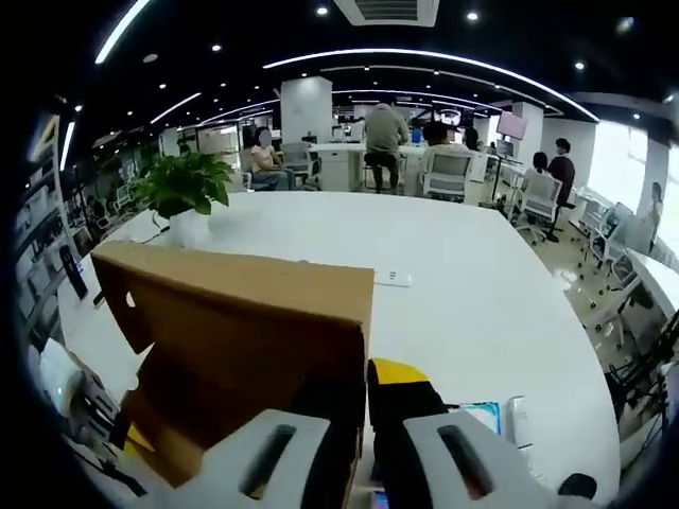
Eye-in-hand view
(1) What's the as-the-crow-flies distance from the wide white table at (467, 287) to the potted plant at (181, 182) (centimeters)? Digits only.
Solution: 78.9
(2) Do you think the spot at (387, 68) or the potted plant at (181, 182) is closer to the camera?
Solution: potted plant at (181, 182)
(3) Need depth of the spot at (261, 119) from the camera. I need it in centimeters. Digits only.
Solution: 483.0
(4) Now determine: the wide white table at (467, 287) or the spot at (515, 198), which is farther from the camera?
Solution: spot at (515, 198)
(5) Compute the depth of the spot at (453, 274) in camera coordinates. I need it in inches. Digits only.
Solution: 18.9
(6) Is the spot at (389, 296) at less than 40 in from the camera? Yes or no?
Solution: yes
